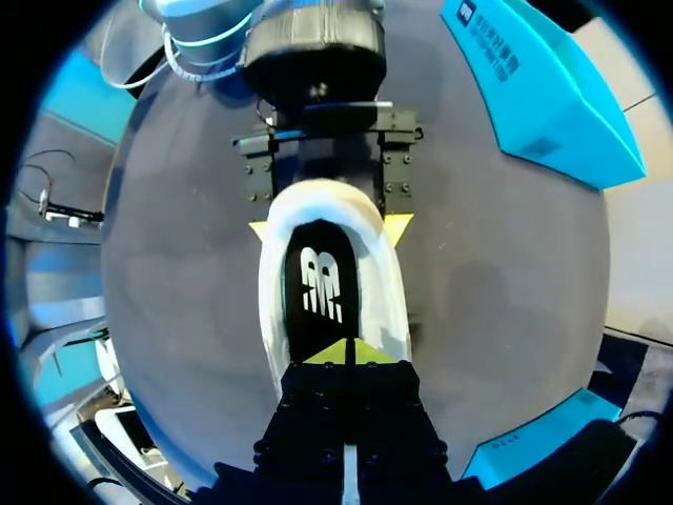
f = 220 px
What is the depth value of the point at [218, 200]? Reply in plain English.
The point at [218, 200] sits 20.1 centimetres from the camera.
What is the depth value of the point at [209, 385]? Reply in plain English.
The point at [209, 385] sits 20.1 centimetres from the camera.
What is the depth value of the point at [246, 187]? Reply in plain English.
The point at [246, 187] sits 20.2 centimetres from the camera.
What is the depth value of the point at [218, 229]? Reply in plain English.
The point at [218, 229] sits 20.1 centimetres from the camera.
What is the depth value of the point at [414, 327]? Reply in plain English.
The point at [414, 327] sits 20.1 centimetres from the camera.
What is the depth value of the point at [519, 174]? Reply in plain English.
The point at [519, 174] sits 20.1 centimetres from the camera.
